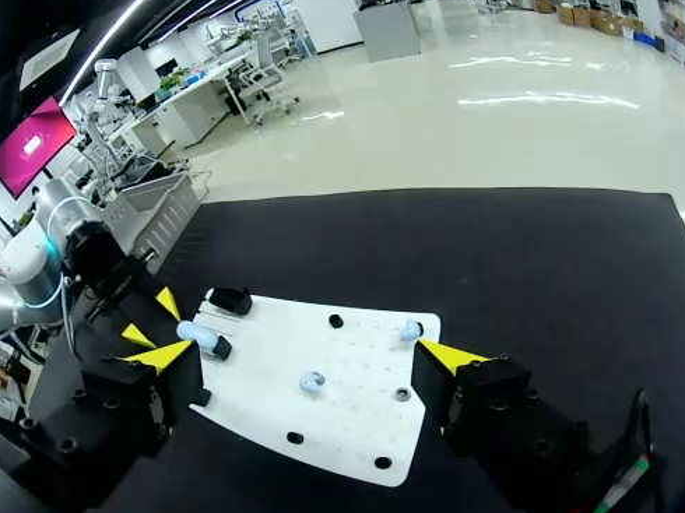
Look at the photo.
Q1. How far does the spot at pixel 267,165 lie from the point of view of this shot? A rough figure will do.
A1. 2.2 metres.

Q2. Judging by depth only, is the spot at pixel 319,449 nearer to the viewer than the spot at pixel 94,188? Yes or no?
A2. Yes.

Q3. Out of the spot at pixel 228,239 and the spot at pixel 200,69, which one is the farther away?
A3. The spot at pixel 200,69.

Q4. In terms of depth, which comes first from the camera: the spot at pixel 305,264 or the spot at pixel 396,101?
A4. The spot at pixel 305,264.

Q5. The spot at pixel 200,69 is how far from the spot at pixel 319,449? A rough figure will do.
A5. 5.1 metres.

Q6. how far apart the spot at pixel 228,239 and the spot at pixel 94,188
A rough figure will do.
A6. 2.1 metres.

